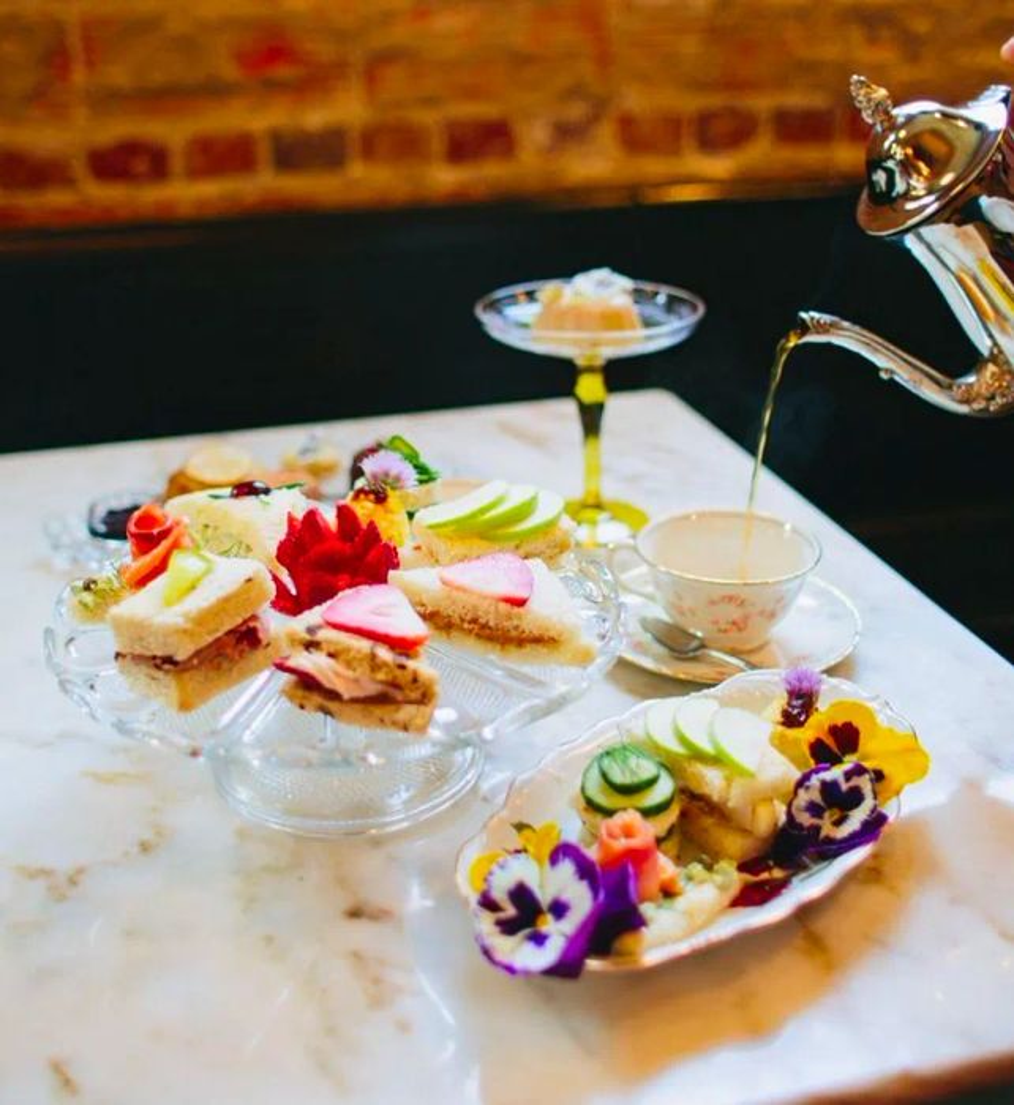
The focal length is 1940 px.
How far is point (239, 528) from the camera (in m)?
1.070
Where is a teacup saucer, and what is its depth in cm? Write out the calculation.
Position in the image: (784, 649)
Edges: (626, 640), (860, 630)
Apparent size = √((860 − 626)² + (640 − 630)²) = 234 px
True size ≈ 13.1 cm
Depth = focal length × true size / apparent size = 1940 × 13.1 / 234 = 108.6 cm
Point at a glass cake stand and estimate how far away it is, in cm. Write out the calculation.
Position in the image: (334, 752)
Edges: (73, 700), (613, 662)
Apparent size = √((613 − 73)² + (700 − 662)²) = 541 px
True size ≈ 26.4 cm
Depth = focal length × true size / apparent size = 1940 × 26.4 / 541 = 94.7 cm
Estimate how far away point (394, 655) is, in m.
0.891
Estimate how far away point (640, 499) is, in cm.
134.3
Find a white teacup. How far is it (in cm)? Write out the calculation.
Position in the image: (722, 572)
Edges: (610, 559), (804, 581)
Apparent size = √((804 − 610)² + (581 − 559)²) = 195 px
True size ≈ 11.3 cm
Depth = focal length × true size / apparent size = 1940 × 11.3 / 195 = 112.4 cm
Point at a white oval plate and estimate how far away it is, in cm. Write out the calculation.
Position in the image: (566, 782)
Edges: (461, 848), (894, 804)
Apparent size = √((894 − 461)² + (848 − 804)²) = 435 px
True size ≈ 20.2 cm
Depth = focal length × true size / apparent size = 1940 × 20.2 / 435 = 90.1 cm
